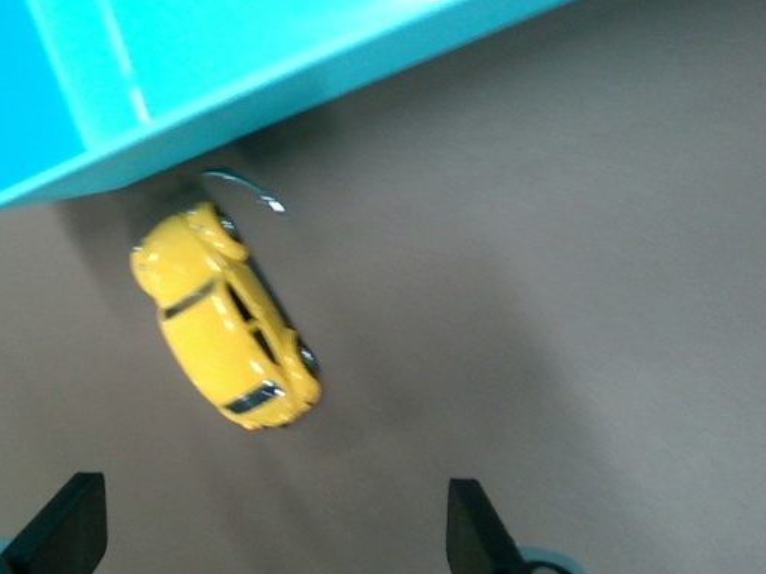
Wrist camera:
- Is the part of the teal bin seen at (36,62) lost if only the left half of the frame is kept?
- no
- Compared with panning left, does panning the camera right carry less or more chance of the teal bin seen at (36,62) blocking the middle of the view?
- less
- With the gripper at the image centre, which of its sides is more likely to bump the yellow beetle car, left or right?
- left
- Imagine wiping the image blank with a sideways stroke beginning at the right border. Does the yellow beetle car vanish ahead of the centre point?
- no
